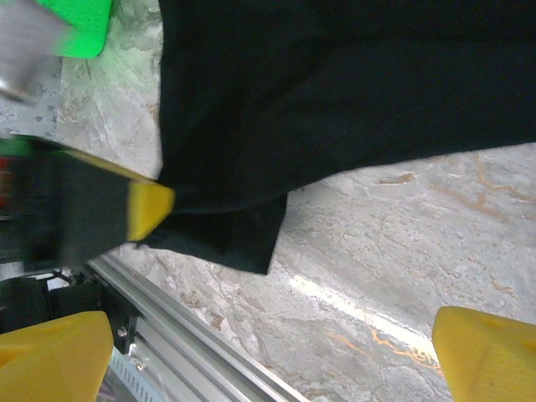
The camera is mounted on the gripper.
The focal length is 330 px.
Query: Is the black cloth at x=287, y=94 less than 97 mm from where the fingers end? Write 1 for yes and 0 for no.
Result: 0
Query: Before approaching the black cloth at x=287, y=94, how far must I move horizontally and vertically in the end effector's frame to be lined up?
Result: right 14 mm, up 39 mm
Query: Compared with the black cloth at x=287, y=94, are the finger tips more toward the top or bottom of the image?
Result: bottom
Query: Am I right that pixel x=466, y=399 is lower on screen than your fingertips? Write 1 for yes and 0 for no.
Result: 1
